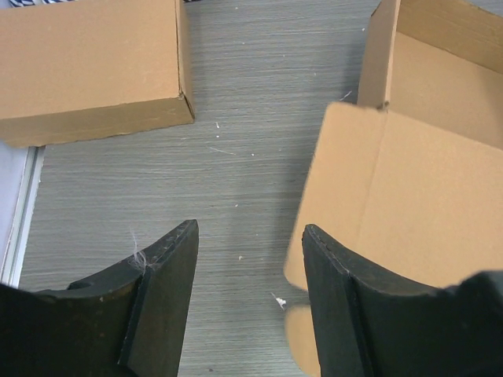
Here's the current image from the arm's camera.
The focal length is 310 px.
In the left-right direction, the cardboard at (x=95, y=68) is displaced from the claw by 0.199 meters to the left.
The box at (x=441, y=110) lies ahead of the gripper tips, along the gripper axis, by 0.242 meters.
For alignment with the box at (x=441, y=110), the direction of travel is right.
The cardboard at (x=95, y=68) is at a depth of 0.390 meters.
